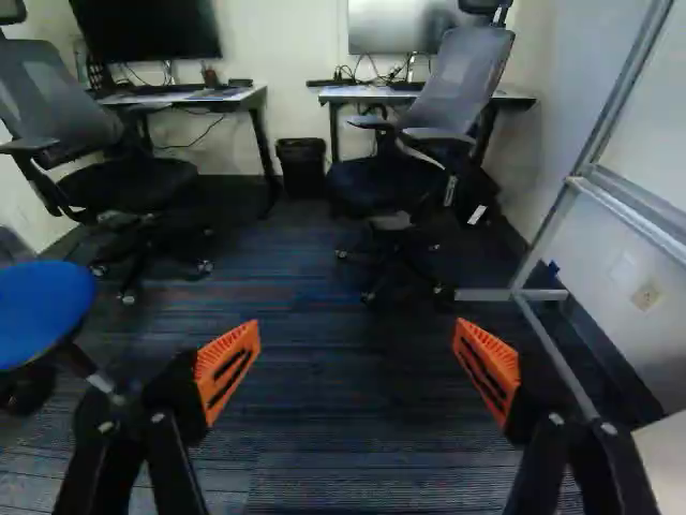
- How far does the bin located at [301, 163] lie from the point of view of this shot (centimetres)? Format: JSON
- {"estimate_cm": 200.9}
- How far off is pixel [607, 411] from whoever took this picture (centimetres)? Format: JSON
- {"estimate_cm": 89.1}
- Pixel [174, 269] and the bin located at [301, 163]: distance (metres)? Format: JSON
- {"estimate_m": 1.175}
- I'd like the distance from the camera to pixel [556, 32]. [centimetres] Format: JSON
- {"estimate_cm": 128.2}
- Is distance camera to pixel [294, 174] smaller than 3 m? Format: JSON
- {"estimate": true}
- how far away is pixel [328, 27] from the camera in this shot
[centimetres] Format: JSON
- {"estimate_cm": 165.0}
